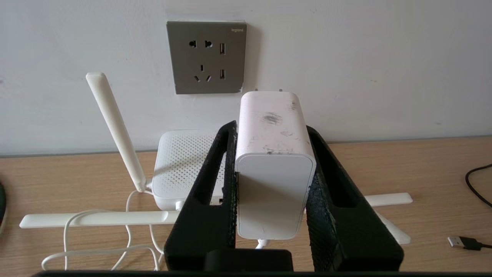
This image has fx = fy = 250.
What is the position of the adapter in cm, measured from the camera along the axes x right, y down, z forward? [1.1, 1.0, 9.3]
Output the position of the wall socket relative to the camera: x, y, z in cm, axes x right, y down, z forward. [-4.4, -9.8, 28.7]
